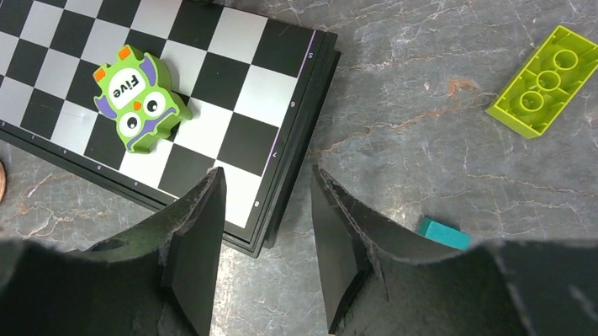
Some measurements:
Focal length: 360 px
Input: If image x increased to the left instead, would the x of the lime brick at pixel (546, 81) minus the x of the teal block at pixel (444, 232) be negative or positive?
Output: negative
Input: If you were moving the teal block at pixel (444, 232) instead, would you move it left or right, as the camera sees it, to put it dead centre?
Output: left
